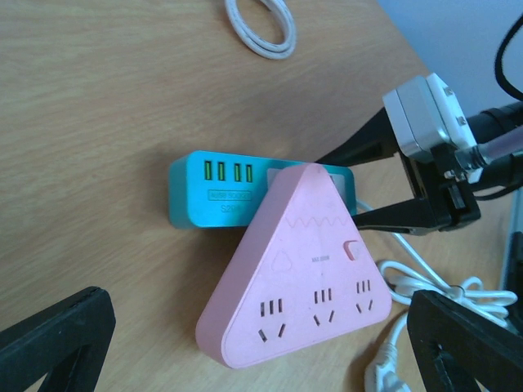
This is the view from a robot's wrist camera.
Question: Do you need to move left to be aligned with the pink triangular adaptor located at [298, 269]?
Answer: No.

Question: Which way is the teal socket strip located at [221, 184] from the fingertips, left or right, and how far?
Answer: Maybe 2.7 cm left.

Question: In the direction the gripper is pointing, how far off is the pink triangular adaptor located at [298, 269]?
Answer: Looks like 8.0 cm.

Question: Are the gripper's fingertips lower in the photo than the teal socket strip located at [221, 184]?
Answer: Yes.

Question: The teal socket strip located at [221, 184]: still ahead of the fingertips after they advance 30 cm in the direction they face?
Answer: No.

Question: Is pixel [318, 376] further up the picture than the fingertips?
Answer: No.

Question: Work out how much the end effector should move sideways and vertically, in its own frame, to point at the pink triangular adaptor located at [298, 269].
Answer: You'd move 2.2 cm right and 5.2 cm down.

